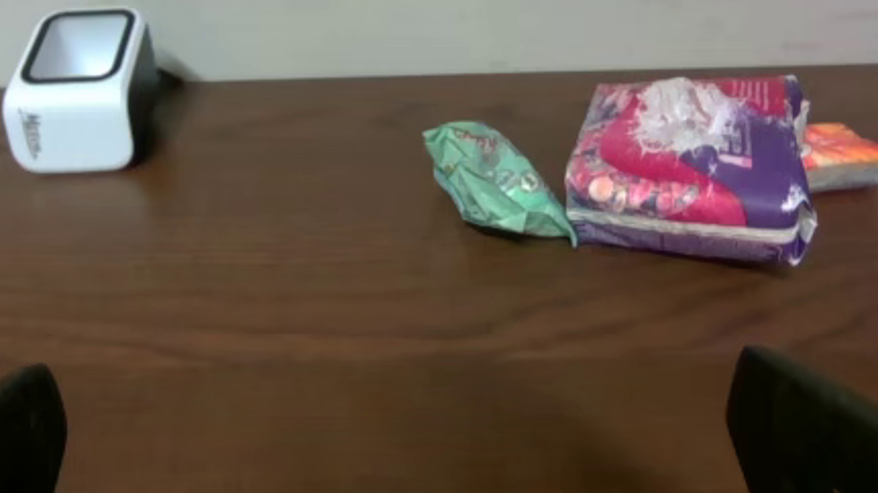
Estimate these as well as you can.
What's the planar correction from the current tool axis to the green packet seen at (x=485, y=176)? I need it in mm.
60mm right, 94mm down.
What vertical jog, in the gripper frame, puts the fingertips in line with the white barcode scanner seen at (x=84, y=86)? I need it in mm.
60mm down.
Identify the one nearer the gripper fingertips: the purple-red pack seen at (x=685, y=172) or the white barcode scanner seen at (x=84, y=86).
The purple-red pack.
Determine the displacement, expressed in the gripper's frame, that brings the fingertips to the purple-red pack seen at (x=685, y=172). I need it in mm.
163mm right, 76mm down, 257mm forward.
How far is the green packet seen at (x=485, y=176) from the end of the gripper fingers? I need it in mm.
Roughly 311mm.
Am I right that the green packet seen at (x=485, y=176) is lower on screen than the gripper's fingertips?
No.
